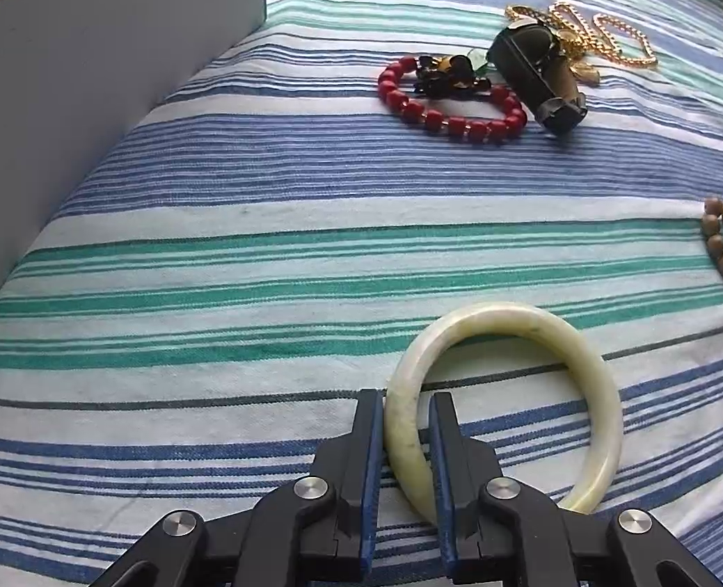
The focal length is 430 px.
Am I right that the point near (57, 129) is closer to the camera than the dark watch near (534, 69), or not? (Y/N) Y
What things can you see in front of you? Bangle, beaded bracelets, dark watch, gold chain, striped cloth
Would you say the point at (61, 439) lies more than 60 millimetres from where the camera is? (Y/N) Y
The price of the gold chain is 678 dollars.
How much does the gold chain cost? 678 dollars
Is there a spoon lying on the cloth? No, there is no spoon on the cloth.
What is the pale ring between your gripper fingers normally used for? It looks like a bangle, which is worn around the wrist as jewellery.
